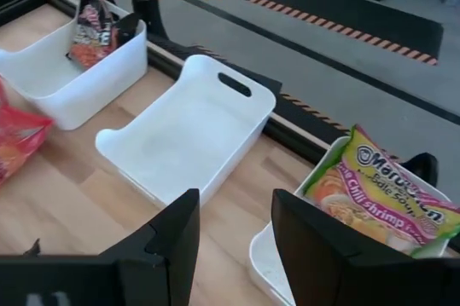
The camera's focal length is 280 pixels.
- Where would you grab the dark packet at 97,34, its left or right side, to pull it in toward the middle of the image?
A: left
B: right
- B
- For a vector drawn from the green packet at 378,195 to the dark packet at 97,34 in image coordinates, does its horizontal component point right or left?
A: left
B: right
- A
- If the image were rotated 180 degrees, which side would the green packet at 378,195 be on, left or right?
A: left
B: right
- A
